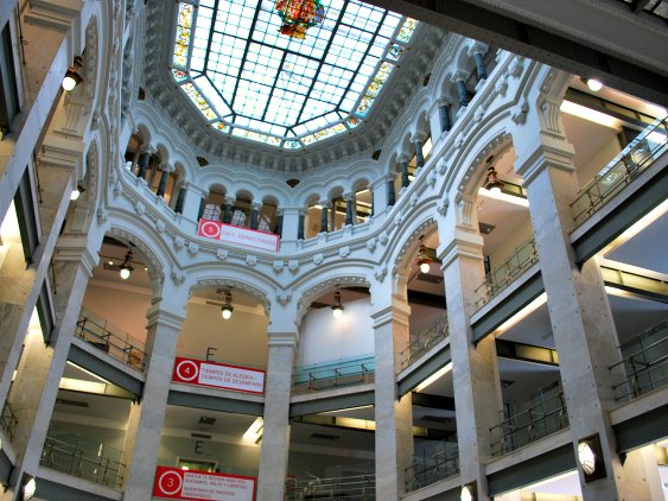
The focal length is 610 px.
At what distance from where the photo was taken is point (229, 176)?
2698cm

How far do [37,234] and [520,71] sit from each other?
1234 cm

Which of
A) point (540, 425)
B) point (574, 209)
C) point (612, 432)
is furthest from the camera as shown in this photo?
point (540, 425)

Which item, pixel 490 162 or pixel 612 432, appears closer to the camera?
pixel 612 432

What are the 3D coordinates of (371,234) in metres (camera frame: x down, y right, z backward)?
(-0.63, 1.49, -23.96)

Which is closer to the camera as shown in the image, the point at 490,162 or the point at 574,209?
the point at 574,209

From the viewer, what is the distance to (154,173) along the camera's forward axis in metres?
25.0

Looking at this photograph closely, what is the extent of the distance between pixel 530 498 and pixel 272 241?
14459mm

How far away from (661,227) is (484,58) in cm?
972

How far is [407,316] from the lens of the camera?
71.7 feet

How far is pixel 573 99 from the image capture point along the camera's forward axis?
15.6 m

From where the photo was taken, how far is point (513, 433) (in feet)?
47.9

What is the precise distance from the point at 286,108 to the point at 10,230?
50.7ft

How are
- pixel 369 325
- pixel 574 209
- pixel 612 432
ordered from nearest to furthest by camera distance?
pixel 612 432 → pixel 574 209 → pixel 369 325

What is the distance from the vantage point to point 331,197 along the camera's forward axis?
27048 mm

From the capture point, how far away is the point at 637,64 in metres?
7.65

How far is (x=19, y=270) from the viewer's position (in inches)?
482

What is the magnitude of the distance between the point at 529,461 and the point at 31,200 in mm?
11293

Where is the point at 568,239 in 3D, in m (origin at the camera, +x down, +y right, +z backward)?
(-0.24, 5.05, -13.14)

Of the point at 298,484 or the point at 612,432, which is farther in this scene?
the point at 298,484

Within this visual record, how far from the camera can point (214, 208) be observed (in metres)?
29.2

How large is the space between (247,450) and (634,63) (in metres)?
22.2

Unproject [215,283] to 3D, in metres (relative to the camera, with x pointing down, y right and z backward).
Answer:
(1.30, -4.74, -24.51)
